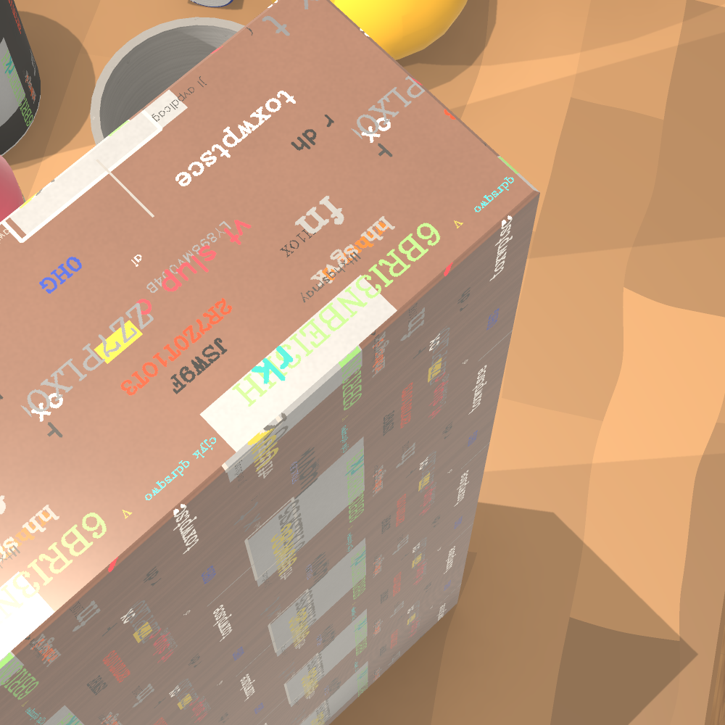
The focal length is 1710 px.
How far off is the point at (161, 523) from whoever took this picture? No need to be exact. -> 27 centimetres
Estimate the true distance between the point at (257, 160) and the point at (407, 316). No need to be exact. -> 4 centimetres
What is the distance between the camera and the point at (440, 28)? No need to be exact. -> 62 centimetres
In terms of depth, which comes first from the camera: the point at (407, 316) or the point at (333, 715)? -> the point at (407, 316)
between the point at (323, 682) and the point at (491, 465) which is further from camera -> the point at (491, 465)
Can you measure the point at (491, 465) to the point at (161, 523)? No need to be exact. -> 34 centimetres
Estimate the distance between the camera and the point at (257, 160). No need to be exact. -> 29 centimetres
